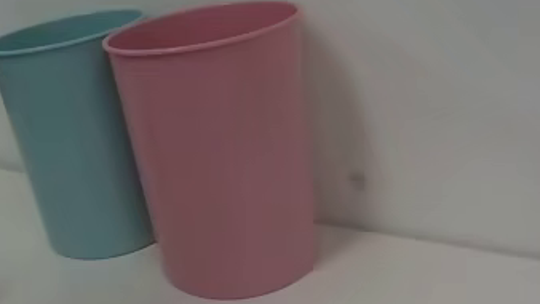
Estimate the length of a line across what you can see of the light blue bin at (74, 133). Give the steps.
Actual span ≈ 26.6 cm
Opposite edges: (60, 20), (103, 257)
Span in the image = sqrt((103 - 60)^2 + (257 - 20)^2) = 241 px
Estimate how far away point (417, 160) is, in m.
0.553
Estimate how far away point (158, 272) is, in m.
0.608
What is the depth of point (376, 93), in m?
0.549
